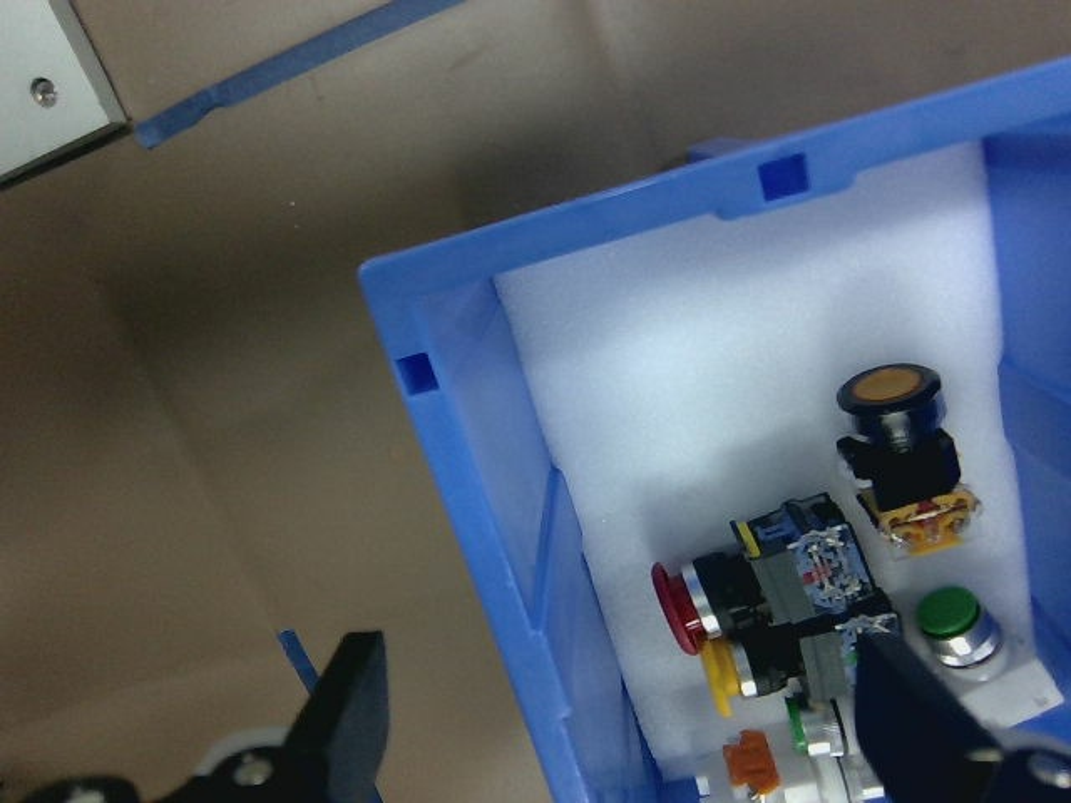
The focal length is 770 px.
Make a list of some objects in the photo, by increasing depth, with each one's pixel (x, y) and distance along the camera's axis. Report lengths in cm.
blue plastic bin: [444, 327], 20.5 cm
orange plastic part: [922, 527], 28.3 cm
white foam sheet: [683, 378], 30.2 cm
blue tape strip: [281, 59], 30.4 cm
green push button: [946, 613], 30.8 cm
orange plastic part: [750, 763], 33.8 cm
blue tape strip: [288, 639], 38.8 cm

